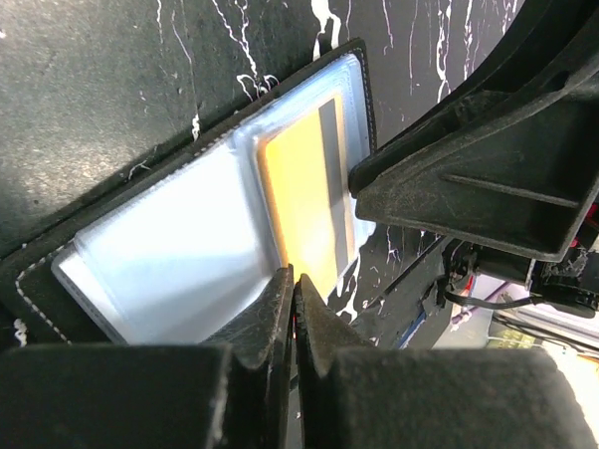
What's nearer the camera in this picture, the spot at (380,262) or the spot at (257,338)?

spot at (257,338)

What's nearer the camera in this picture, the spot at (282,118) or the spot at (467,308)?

spot at (282,118)

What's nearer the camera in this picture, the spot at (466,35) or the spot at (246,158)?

spot at (246,158)

